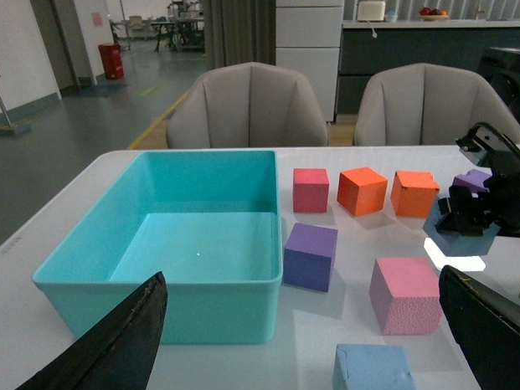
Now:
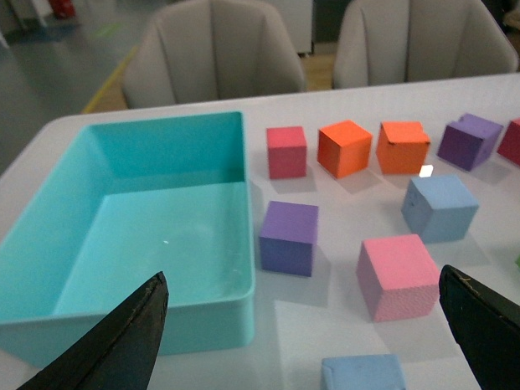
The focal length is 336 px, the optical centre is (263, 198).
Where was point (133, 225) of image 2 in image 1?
[170, 239]
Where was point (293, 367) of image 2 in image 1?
[308, 365]
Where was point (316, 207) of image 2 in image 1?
[336, 231]
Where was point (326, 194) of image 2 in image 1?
[344, 229]
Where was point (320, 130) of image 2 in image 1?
[341, 173]
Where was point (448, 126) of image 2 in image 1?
[456, 178]
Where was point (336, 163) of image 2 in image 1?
[354, 202]
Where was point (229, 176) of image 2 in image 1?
[257, 207]
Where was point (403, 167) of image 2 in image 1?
[414, 210]
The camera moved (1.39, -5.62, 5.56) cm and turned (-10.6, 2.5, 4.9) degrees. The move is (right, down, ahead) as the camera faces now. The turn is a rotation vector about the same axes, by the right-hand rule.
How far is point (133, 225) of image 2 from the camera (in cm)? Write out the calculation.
In image 1: (170, 239)
Lens distortion: small
With the camera's turn undone = (170, 239) rotated by (10.6, -2.5, -4.9) degrees = (156, 185)
Parallax in y = 185 - 225 = -40 px
Pixels from centre = 185 - 198 = -13 px
Depth = (focal length * move down - pixels from centre * move ahead) / parallax = (336 * (-5.62) - (-13) * 5.56) / (-40) = (-1888.32 - (-72.28)) / (-40) = -1816.04 / (-40) = 45.4 cm
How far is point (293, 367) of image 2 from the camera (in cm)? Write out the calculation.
In image 1: (308, 365)
Lens distortion: small
With the camera's turn undone = (308, 365) rotated by (10.6, -2.5, -4.9) degrees = (301, 289)
Parallax in y = 289 - 367 = -78 px
Pixels from centre = 289 - 198 = 91 px
Depth = (focal length * move down - pixels from centre * move ahead) / parallax = (336 * (-5.62) - 91 * 5.56) / (-78) = (-1888.32 - 505.96) / (-78) = -2394.28 / (-78) = 30.7 cm
